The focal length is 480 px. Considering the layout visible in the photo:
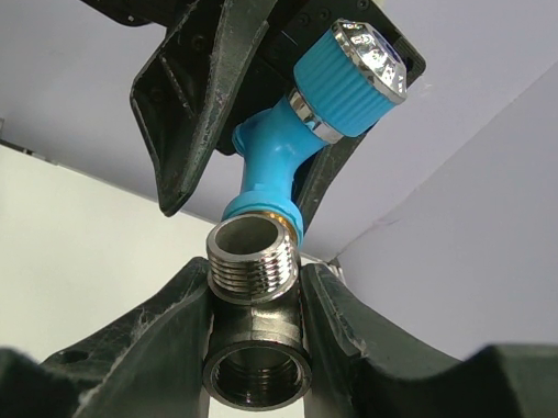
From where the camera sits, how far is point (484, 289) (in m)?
0.806

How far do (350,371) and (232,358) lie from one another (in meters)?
0.059

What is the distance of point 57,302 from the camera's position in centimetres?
59.0

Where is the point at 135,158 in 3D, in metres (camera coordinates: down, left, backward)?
(-0.089, 0.252, -0.824)

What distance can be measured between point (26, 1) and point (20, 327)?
42.0cm

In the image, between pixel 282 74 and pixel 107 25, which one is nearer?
pixel 282 74

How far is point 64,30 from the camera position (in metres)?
0.647

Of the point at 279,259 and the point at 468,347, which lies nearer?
the point at 279,259

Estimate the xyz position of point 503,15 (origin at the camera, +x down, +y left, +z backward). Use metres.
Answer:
(-0.307, -0.356, -0.758)

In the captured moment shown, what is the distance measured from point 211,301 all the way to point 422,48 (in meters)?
0.758

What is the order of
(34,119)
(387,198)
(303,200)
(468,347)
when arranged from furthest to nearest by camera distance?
(387,198)
(468,347)
(34,119)
(303,200)

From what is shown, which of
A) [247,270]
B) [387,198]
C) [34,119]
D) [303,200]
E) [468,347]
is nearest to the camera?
[247,270]

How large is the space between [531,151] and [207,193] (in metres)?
0.577

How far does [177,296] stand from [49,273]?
57.8 cm

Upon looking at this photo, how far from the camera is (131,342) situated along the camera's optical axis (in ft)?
0.264

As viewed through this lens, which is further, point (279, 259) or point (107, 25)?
point (107, 25)

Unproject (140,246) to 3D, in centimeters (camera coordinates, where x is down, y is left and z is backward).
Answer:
(5.9, 21.9, -74.0)

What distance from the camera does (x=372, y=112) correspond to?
168 mm

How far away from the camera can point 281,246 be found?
0.397 ft

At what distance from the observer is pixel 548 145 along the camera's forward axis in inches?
31.38

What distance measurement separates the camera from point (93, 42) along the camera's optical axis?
0.668 metres

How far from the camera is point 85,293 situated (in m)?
0.623

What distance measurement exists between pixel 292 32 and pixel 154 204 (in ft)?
2.146
